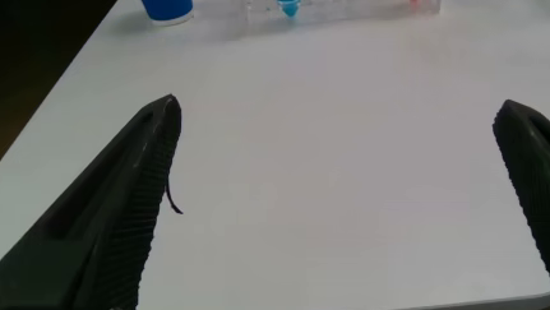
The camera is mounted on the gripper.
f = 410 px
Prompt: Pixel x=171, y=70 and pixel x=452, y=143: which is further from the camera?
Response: pixel x=171, y=70

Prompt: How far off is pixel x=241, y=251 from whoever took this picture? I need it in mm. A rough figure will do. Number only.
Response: 270

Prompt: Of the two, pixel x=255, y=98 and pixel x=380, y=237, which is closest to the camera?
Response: pixel x=380, y=237

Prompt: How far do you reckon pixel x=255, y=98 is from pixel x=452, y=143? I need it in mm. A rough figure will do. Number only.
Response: 178

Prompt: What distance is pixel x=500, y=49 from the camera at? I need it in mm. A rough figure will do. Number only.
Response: 387

